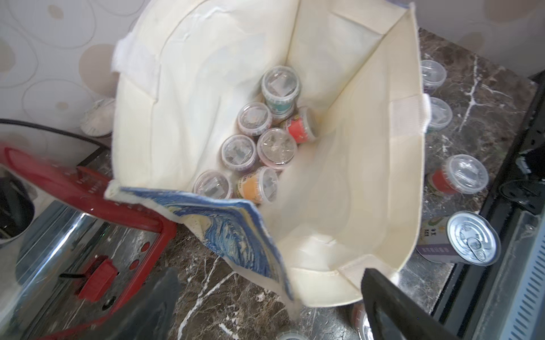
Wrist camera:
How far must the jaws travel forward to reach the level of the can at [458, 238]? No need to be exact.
The fingertips would draw even with the can at [458, 238] after a forward move of 15 centimeters.
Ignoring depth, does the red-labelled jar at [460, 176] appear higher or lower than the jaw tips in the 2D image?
In the 2D image, the red-labelled jar at [460, 176] appears higher than the jaw tips.
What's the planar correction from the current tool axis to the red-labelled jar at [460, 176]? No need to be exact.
To line the gripper up with the red-labelled jar at [460, 176] in its own frame, it should move 35 centimeters to the right and 8 centimeters down.
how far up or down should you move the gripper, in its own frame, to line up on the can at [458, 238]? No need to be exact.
In the gripper's frame, the vertical correction needed to align with the can at [458, 238] is 13 centimeters down.
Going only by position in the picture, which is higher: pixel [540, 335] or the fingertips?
The fingertips are higher in the picture.
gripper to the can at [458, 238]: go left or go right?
The side of the gripper that the can at [458, 238] is on is the right.
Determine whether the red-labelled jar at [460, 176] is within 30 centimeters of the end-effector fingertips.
nope
